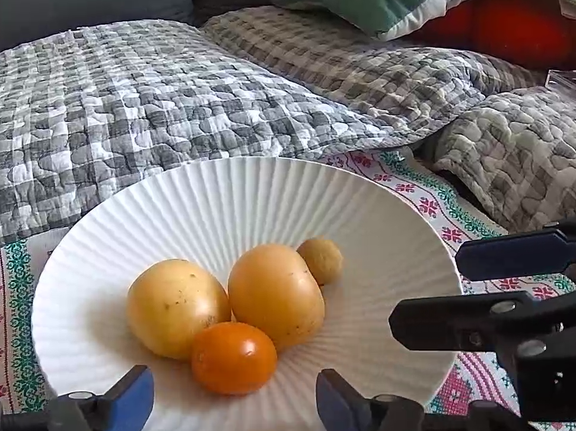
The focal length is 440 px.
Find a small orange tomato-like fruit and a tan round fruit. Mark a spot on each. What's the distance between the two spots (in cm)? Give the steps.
Small orange tomato-like fruit: at (234, 357), depth ≈ 17.6 cm
Tan round fruit: at (320, 260), depth ≈ 22.5 cm
Offset in the image plane ≈ 6.0 cm
Depth offset = 22.5 − 17.6 = 4.9 cm
Straight-line distance = √(offset in the image plane² + depth offset²) = √(6.0² + 4.9²) = 7.7 cm
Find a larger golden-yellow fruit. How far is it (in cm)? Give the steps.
Location: (275, 297)
Edges: (248, 251), (299, 343)
Apparent size = √((299 − 248)² + (343 − 251)²) = 105 px
True size ≈ 4.9 cm
Depth = focal length × true size ÷ apparent size = 440 × 4.9 ÷ 105 = 20.5 cm
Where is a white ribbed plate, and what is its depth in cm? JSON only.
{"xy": [248, 202], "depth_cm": 27.8}
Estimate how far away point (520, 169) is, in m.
0.287
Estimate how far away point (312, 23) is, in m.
0.568
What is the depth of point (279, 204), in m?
0.275
